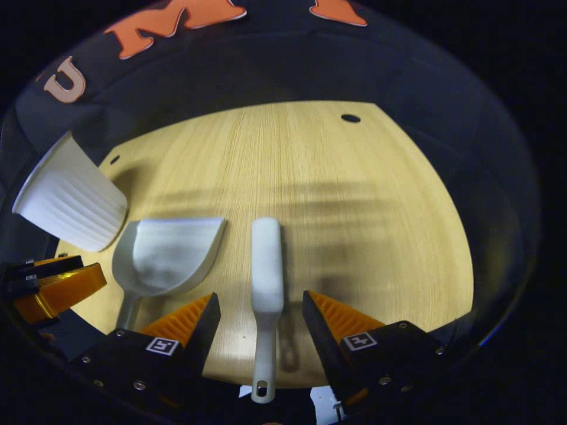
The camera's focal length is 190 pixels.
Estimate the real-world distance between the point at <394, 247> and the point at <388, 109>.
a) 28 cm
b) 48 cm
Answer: b
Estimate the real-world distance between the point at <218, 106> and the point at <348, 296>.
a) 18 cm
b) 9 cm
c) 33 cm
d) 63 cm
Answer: d
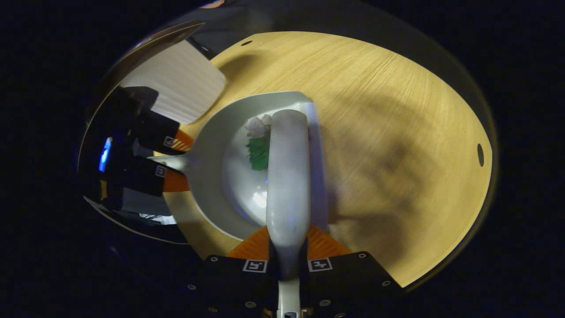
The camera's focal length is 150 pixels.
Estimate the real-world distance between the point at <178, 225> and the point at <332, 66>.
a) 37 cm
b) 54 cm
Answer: b
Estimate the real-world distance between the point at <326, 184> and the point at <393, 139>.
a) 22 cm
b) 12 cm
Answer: b
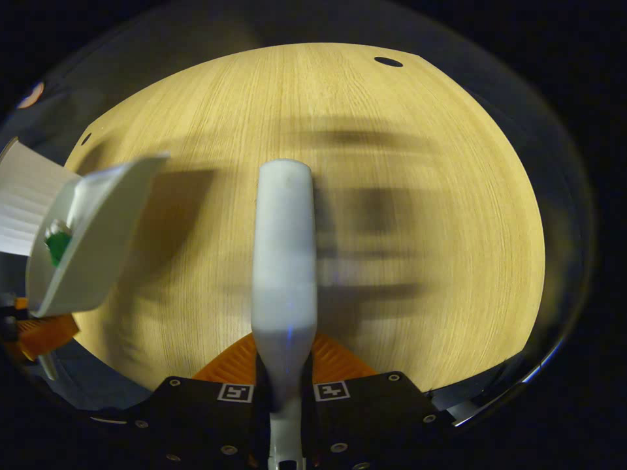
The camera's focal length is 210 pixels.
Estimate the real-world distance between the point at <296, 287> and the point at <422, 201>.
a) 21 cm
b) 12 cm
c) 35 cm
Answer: b
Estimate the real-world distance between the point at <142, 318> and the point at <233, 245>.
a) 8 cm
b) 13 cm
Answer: b
